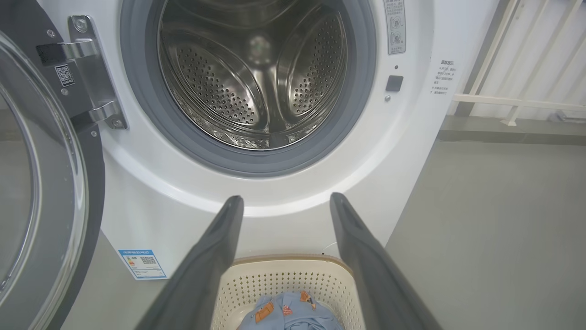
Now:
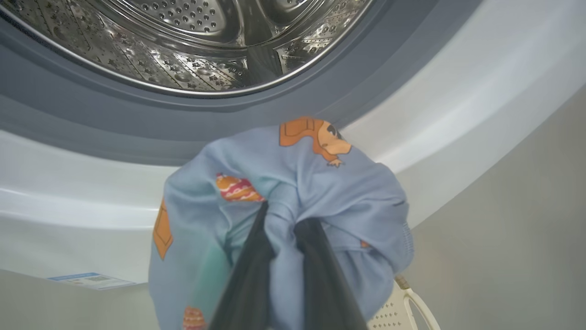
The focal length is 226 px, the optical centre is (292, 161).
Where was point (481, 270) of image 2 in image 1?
[429, 291]
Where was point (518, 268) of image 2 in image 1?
[461, 293]
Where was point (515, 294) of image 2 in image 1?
[458, 313]
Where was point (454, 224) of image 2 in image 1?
[408, 257]
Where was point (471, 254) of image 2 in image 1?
[421, 279]
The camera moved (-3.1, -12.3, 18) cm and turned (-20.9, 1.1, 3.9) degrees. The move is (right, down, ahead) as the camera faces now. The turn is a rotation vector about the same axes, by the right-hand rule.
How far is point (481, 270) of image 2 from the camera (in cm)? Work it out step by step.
Same point in image 1: (429, 291)
Lens distortion: too large to triangulate
Depth by eye: about 39.8 cm
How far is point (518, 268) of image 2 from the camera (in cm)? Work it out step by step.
Same point in image 1: (461, 293)
Lens distortion: too large to triangulate
Depth by eye: about 39.9 cm
